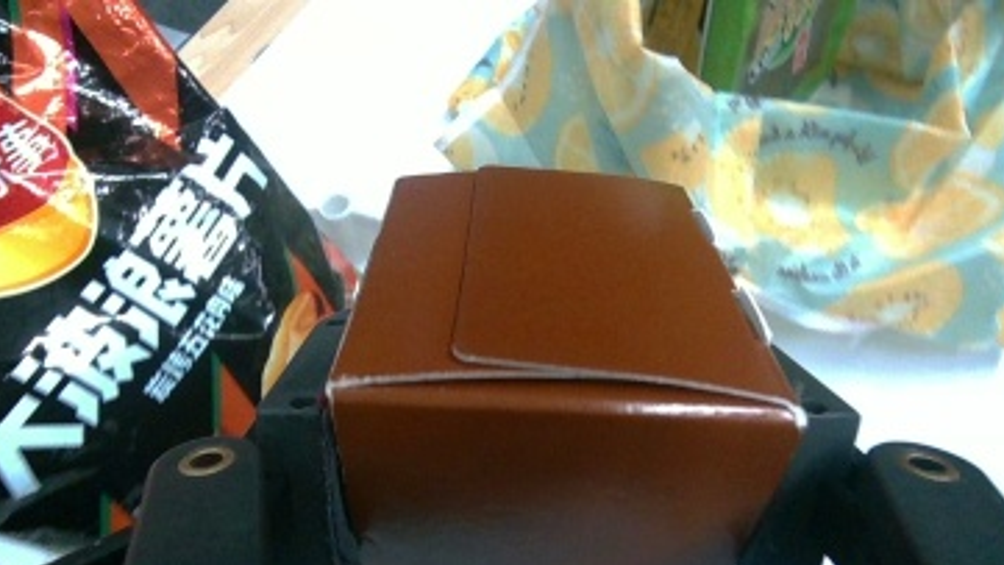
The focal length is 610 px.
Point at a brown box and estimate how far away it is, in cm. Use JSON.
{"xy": [568, 416], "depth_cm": 6.6}
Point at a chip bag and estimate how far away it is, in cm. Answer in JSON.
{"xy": [109, 276], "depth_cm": 15.6}
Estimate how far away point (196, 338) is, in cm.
16.7
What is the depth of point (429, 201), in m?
0.104
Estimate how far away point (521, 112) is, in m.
0.238
